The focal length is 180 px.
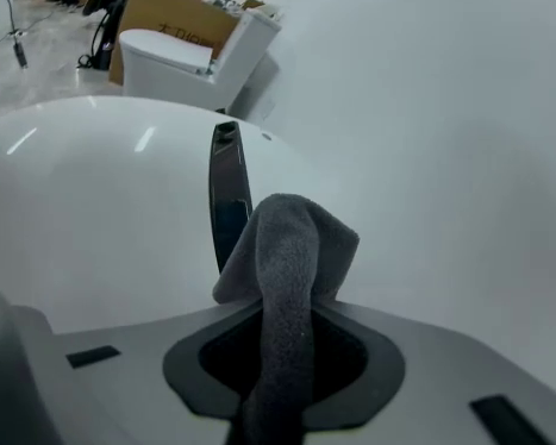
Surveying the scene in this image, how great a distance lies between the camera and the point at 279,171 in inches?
11.20

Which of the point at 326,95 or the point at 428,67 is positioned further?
the point at 326,95

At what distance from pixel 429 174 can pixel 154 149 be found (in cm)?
38.2

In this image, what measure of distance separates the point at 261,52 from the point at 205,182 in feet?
2.140

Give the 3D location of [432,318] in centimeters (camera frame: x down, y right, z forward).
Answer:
(12.8, 19.8, 17.5)

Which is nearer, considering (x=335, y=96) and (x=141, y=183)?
(x=141, y=183)

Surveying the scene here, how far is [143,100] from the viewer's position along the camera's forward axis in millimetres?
237

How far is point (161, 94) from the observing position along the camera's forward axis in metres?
0.571

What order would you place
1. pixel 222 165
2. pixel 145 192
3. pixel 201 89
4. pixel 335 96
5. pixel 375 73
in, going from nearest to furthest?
pixel 145 192
pixel 222 165
pixel 375 73
pixel 335 96
pixel 201 89

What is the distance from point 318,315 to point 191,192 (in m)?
0.194

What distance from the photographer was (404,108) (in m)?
0.230

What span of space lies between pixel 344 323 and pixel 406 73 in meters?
0.403

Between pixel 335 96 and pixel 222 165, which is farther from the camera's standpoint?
pixel 335 96

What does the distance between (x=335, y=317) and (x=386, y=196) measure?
0.242 m

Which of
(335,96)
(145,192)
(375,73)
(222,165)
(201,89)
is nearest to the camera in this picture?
(145,192)

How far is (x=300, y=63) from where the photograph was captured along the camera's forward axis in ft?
1.592

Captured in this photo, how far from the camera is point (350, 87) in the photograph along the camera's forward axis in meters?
0.322

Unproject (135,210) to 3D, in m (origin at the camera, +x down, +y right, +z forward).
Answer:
(-0.012, -0.153, 0.165)

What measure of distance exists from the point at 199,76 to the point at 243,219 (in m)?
0.719

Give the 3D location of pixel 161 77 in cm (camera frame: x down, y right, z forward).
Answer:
(-55.0, -45.9, 50.6)

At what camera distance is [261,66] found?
72.8 centimetres

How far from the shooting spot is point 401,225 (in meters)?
0.229

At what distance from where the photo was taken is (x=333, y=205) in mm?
332
